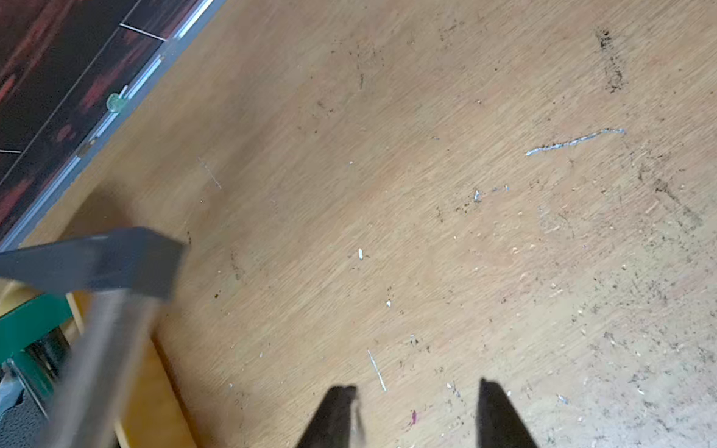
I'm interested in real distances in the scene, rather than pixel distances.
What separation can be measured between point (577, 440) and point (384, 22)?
1.079 feet

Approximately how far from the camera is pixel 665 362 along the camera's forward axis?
0.798 feet

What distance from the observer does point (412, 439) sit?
0.327 metres

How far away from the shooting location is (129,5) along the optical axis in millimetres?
459

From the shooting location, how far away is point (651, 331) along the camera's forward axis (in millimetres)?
247

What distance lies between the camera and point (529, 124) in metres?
0.282

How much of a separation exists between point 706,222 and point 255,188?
36.5cm

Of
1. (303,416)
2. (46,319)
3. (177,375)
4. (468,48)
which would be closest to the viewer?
(468,48)

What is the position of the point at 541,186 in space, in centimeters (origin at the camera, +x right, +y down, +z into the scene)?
(13.2, -2.6, 27.8)

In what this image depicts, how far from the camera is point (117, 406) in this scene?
0.214m

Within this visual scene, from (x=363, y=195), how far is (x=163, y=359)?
287mm

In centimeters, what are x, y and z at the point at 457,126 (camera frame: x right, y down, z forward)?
(7.9, -7.2, 30.9)

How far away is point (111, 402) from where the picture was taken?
21.1cm

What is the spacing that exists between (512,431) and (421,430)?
0.882 ft

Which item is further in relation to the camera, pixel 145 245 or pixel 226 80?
pixel 226 80

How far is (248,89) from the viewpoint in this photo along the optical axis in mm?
424

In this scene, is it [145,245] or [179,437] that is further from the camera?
[179,437]

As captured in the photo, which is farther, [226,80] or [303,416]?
[226,80]

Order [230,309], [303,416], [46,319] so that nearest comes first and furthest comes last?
1. [303,416]
2. [230,309]
3. [46,319]

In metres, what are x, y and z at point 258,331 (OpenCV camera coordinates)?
(-0.090, 0.091, 0.410)

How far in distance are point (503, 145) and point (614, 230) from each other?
9.1 cm

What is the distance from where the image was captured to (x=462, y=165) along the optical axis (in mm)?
307

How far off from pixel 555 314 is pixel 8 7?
21.37 inches
